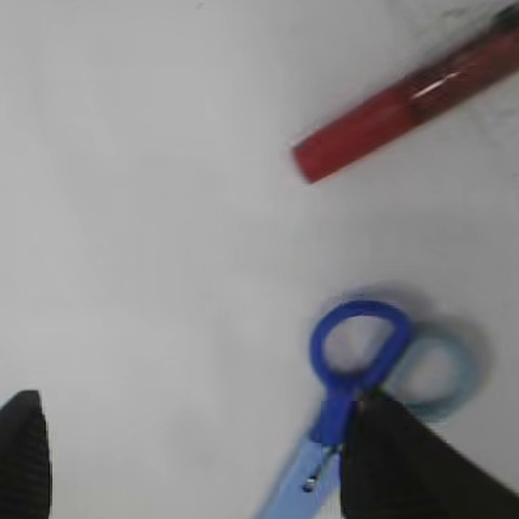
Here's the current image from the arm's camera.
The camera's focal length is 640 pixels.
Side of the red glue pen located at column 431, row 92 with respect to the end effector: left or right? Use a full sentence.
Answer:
The lateral correction needed for the red glue pen located at column 431, row 92 is to the right.
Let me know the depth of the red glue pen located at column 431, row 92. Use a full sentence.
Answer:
Looking through the camera, the red glue pen located at column 431, row 92 is about 16.9 cm away.
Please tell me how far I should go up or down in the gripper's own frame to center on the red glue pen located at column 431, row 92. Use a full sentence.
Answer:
Looking through the wrist camera, the vertical separation between the gripper's forward line and the red glue pen located at column 431, row 92 is 4.6 cm up.
